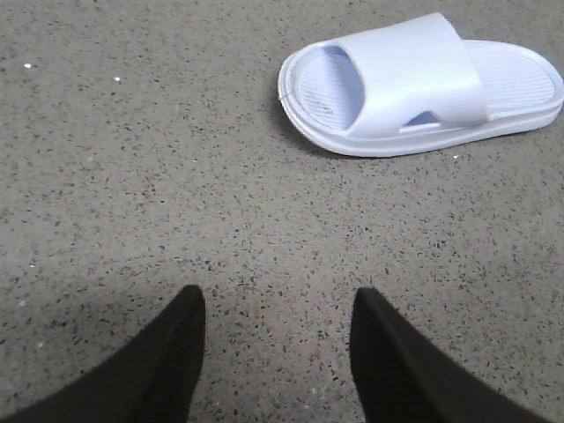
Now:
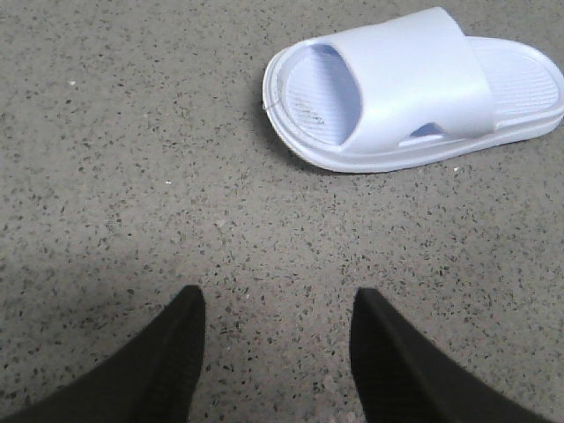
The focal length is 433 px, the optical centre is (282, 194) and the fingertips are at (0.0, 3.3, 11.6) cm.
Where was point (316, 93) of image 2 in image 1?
[326, 88]
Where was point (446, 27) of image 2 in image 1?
[443, 30]
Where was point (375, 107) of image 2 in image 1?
[377, 96]
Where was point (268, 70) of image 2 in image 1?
[283, 67]
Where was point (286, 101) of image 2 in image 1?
[299, 93]
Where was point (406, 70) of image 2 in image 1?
[406, 66]
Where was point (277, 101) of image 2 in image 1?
[290, 92]
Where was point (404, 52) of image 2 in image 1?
[404, 50]
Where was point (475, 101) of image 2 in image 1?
[468, 93]
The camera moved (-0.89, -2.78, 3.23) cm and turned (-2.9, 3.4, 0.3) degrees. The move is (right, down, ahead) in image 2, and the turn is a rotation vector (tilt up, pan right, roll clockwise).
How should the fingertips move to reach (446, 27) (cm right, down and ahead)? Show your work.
Same point in image 1: (443, 30)
Lens distortion: small
Without the rotation = (443, 30) rotated by (2.9, -3.4, -0.3) degrees = (416, 7)
Parallax in x = 416 − 446 = -30 px
Pixels from centre = 416 − 282 = 134 px
Depth = (focal length × move right − pixels from centre × move ahead) ÷ parallax = (433 × (-0.89) − 134 × 3.23) ÷ (-30) = (-385.37 − 432.82) ÷ (-30) = -818.19 ÷ (-30) = 27.3 cm
Right of the camera ≈ 10.2 cm
Down from the camera ≈ -10.4 cm
From the fingertips = (right, down, depth) − fingertips = (10.2, -10.4, 27.3) − (0.0, 3.3, 11.6) = (10.2, -13.7, 15.7) cm
Between the fingers? no
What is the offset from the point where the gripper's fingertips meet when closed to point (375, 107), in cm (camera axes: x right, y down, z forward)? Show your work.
Same point in image 1: (377, 96)
Lens distortion: small
Without the rotation = (377, 96) rotated by (2.9, -3.4, -0.3) degrees = (351, 73)
Parallax in y = 73 − 107 = -34 px
Pixels from centre = 73 − 194 = -121 px
Depth = (focal length × move down − pixels from centre × move ahead) ÷ parallax = (433 × (-2.78) − (-121) × 3.23) ÷ (-34) = (-1203.74 − (-390.83)) ÷ (-34) = -812.91 ÷ (-34) = 23.9 cm
Right of the camera = (x − centre x) × depth ÷ focal length = (375 − 282) × 23.9 ÷ 433 = 5.1 cm
Down from the camera = (y − centre y) × depth ÷ focal length = (107 − 194) × 23.9 ÷ 433 = -4.8 cm
From the fingertips = (right, down, depth) − fingertips = (5.1, -4.8, 23.9) − (0.0, 3.3, 11.6) = (5.1, -8.1, 12.3) cm
Between the fingers? no
